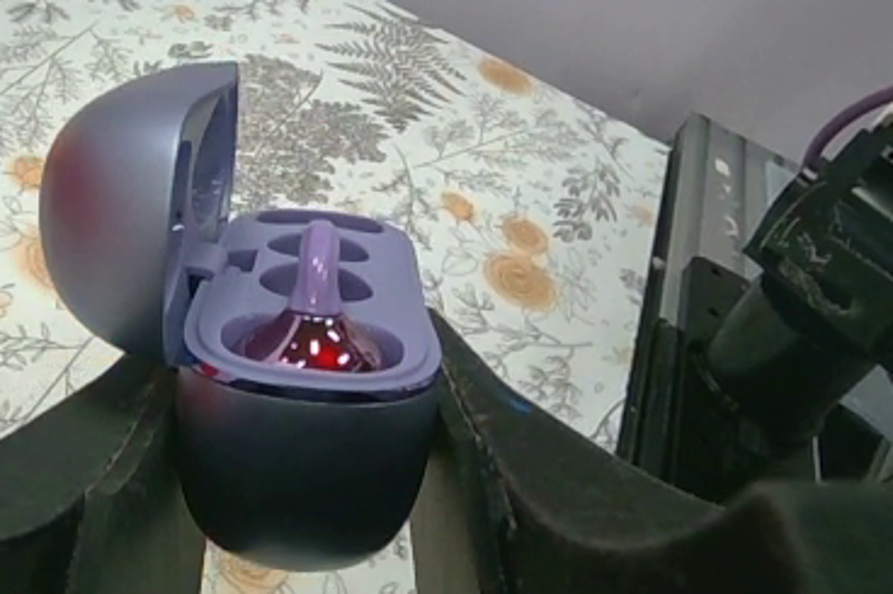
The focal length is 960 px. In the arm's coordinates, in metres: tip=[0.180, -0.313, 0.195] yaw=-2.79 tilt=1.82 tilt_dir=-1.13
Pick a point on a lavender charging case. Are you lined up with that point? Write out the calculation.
Lavender charging case: pixel (302, 461)
Spot straight below the gripper: below the picture
Error right in the picture ≈ -0.010 m
Error up in the picture ≈ -0.053 m (as if seen from straight overhead; perspective puts the point's pixel above the landing spot)
Picture right, in the arm's axes = (cos(yaw), sin(yaw)) = (cos(-2.79), sin(-2.79)) = (-0.939, -0.344)
Picture up, in the arm's axes = (-sin(yaw), cos(yaw)) = (0.344, -0.939)
Move = error right · picture right + error up · picture up = -0.010 · (-0.939, -0.344) + (-0.053) · (0.344, -0.939) = (-0.009, 0.053) m
Target = tip + move = (0.180, -0.313) + (-0.009, 0.053) = (0.171, -0.260) m
Length of the move = √((-0.009)² + 0.053²) = 0.054 m
Lined up (within 0.02 m)? 0.054 ≥ 0.02, so no
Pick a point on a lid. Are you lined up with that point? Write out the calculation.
Lid: pixel (139, 166)
Spot straight below the gripper: below the picture
Error right in the picture ≈ -0.031 m
Error up in the picture ≈ -0.038 m (as if seen from straight overhead; perspective puts the point's pixel above the landing spot)
Picture right, in the arm's axes = (cos(yaw), sin(yaw)) = (cos(-2.79), sin(-2.79)) = (-0.939, -0.344)
Picture up, in the arm's axes = (-sin(yaw), cos(yaw)) = (0.344, -0.939)
Move = error right · picture right + error up · picture up = -0.031 · (-0.939, -0.344) + (-0.038) · (0.344, -0.939) = (0.016, 0.046) m
Target = tip + move = (0.180, -0.313) + (0.016, 0.046) = (0.196, -0.267) m
Length of the move = √(0.016² + 0.046²) = 0.049 m
Lined up (within 0.02 m)? 0.049 ≥ 0.02, so no
